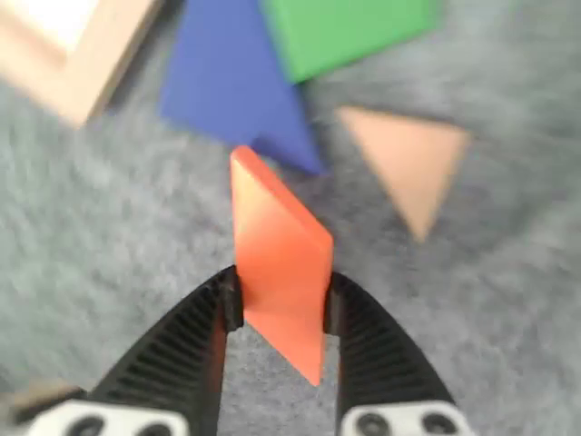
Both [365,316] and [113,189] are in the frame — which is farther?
[113,189]

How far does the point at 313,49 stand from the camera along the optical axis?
9.8 centimetres

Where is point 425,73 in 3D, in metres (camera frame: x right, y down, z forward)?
(0.035, -0.035, 0.105)

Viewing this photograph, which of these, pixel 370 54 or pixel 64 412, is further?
pixel 370 54

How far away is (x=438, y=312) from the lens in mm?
138

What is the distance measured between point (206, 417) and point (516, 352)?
0.114 metres

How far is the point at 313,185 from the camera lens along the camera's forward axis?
123 millimetres

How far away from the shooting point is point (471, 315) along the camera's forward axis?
13.8cm

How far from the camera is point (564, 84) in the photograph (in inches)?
4.09

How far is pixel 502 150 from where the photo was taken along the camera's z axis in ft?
0.370

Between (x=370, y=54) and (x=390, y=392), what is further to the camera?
(x=370, y=54)

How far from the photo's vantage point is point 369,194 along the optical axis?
0.123 m

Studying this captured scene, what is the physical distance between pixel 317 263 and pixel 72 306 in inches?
3.79

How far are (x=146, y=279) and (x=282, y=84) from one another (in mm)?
81

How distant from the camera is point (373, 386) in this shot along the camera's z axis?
8.3cm

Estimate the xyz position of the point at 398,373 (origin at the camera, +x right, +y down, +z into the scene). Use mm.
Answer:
(23, 33, 86)

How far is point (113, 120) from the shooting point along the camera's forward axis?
116mm

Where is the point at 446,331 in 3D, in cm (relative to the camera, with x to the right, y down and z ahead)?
(5.5, 4.1, 14.1)

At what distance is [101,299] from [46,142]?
0.187 ft

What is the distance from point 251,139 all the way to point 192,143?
0.065 ft

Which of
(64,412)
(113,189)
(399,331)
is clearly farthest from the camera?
(113,189)

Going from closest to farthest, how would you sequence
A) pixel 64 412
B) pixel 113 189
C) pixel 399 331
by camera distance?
pixel 64 412 < pixel 399 331 < pixel 113 189

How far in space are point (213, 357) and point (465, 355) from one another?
96mm
